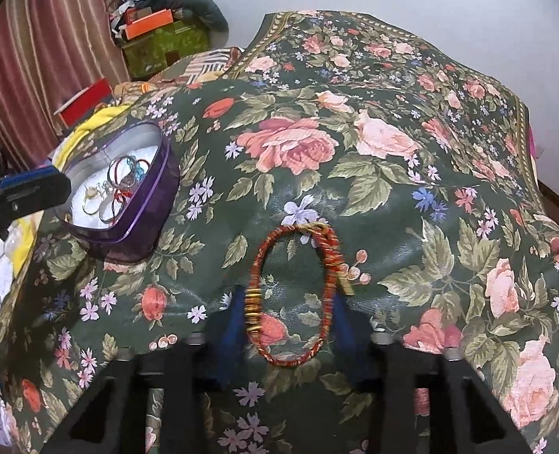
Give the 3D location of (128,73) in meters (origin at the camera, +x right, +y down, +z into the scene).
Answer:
(-1.025, -1.048, 1.174)

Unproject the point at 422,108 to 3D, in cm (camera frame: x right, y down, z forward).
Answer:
(18.2, -15.3, 24.7)

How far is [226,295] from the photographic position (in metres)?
0.120

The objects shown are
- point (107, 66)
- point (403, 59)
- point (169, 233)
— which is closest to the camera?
point (169, 233)

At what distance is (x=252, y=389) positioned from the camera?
0.094m

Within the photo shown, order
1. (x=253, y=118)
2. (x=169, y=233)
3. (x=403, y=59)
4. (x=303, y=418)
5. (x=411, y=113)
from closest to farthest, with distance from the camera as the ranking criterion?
(x=303, y=418) < (x=169, y=233) < (x=253, y=118) < (x=411, y=113) < (x=403, y=59)

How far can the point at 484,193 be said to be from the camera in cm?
12.1

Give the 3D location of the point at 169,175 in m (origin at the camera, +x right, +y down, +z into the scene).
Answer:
(-0.071, -0.034, 0.145)

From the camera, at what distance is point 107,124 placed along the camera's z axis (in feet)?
0.767

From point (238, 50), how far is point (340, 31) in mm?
474

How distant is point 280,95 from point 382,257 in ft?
0.473

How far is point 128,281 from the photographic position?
0.393ft

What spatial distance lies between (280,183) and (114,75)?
1.764 m

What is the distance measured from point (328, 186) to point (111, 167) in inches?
6.08

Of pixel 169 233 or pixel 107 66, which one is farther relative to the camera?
pixel 107 66

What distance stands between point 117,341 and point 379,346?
0.417ft

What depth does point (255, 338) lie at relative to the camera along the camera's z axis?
10.8cm

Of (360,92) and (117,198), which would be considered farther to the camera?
(360,92)

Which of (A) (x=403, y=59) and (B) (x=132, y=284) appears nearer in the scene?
(B) (x=132, y=284)

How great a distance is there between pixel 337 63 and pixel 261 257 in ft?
1.554

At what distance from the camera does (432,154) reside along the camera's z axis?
15.5 centimetres

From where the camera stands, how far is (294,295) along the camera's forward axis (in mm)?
117

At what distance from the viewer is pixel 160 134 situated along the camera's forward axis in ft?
0.473
